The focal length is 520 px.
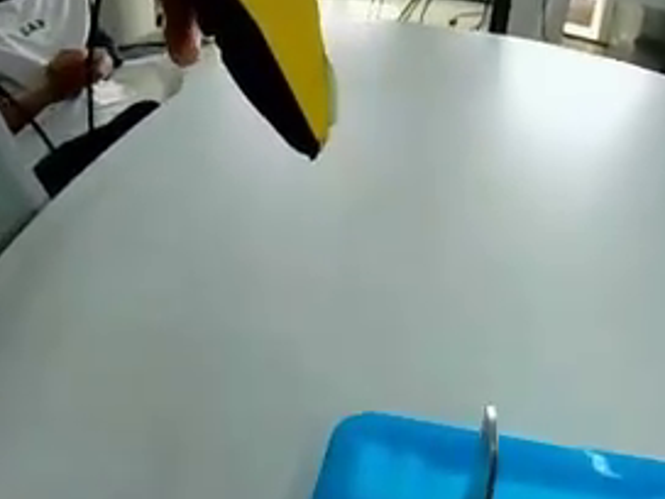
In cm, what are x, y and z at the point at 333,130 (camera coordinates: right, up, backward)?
(-0.2, 9.0, -38.7)

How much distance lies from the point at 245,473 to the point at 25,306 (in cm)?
17.5

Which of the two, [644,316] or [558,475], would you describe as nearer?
[558,475]

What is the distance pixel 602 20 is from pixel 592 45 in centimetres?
19.0

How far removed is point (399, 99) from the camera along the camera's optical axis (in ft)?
1.426

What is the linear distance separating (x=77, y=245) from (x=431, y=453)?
26.0 centimetres

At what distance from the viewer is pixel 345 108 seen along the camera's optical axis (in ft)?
1.376

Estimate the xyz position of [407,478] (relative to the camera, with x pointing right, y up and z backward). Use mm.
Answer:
(20, -66, -139)

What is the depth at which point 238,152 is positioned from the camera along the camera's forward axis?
0.369m

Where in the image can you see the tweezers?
(482,492)

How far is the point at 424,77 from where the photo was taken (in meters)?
0.481

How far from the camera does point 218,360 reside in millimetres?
222

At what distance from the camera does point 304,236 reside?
28.7 centimetres

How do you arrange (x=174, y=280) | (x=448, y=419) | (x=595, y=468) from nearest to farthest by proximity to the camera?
(x=595, y=468) < (x=448, y=419) < (x=174, y=280)

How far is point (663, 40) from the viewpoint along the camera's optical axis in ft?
6.964

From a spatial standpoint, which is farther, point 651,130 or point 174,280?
point 651,130

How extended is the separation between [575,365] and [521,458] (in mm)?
100

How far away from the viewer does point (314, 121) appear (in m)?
0.111
